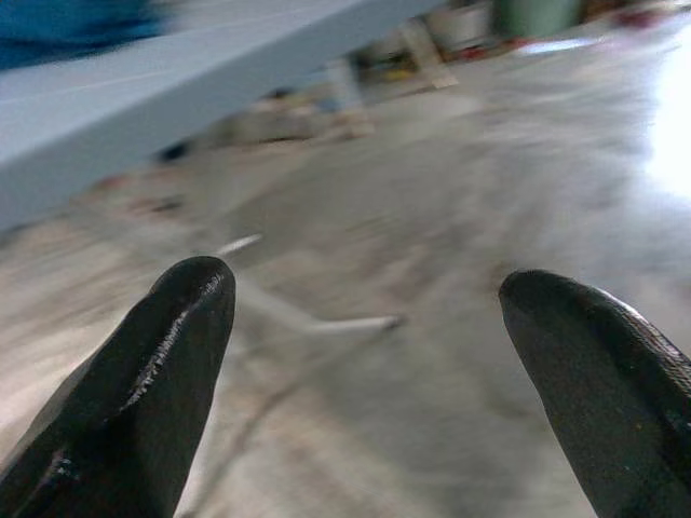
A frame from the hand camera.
what depth is pixel (405, 492) at
In millimeters, please. Tell me briefly. Answer: Looking through the camera, pixel (405, 492) is about 801 mm away.
what depth is pixel (382, 454) at
In millimeters, please. Tell me briefly. Answer: Looking through the camera, pixel (382, 454) is about 841 mm away.
what depth is pixel (190, 463) at
In millimeters, please. Tell me briefly. Answer: Looking through the camera, pixel (190, 463) is about 82 mm away.
what depth is pixel (542, 370) at
In millimeters, please. Tell me briefly. Answer: Looking through the camera, pixel (542, 370) is about 88 mm away.
what depth is pixel (58, 133) at
In millimeters, please. Tell me briefly. Answer: Looking through the camera, pixel (58, 133) is about 301 mm away.
